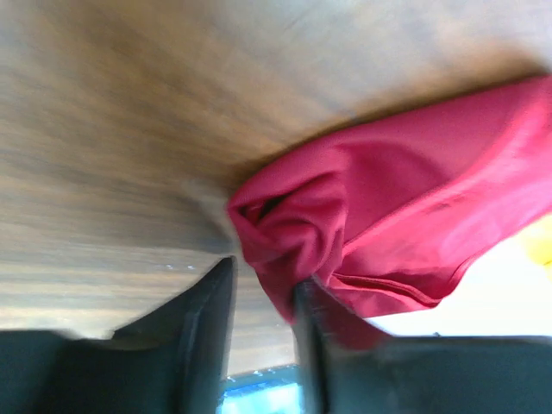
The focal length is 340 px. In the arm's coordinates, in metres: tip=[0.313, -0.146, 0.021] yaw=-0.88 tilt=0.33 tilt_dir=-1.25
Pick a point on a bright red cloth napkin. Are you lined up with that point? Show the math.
Bright red cloth napkin: at (384, 207)
Spot straight below the gripper: (255, 242)
Gap right in the image ~ 0.058 m
Gap up in the image ~ 0.014 m
Image right, in the arm's axes = (cos(yaw), sin(yaw)) = (cos(-0.88), sin(-0.88)) = (0.637, -0.771)
Image up, in the arm's axes = (-sin(yaw), cos(yaw)) = (0.771, 0.637)
Move = gap right * image right + gap up * image up = 0.058 * (0.637, -0.771) + 0.014 * (0.771, 0.637) = (0.048, -0.036) m
New position = tip + move = (0.313, -0.146) + (0.048, -0.036) = (0.361, -0.182) m
Length of the move = sqrt(0.048**2 + (-0.036)**2) = 0.060 m
Lined up (within 0.02 m)? 0.060 >= 0.02, so no
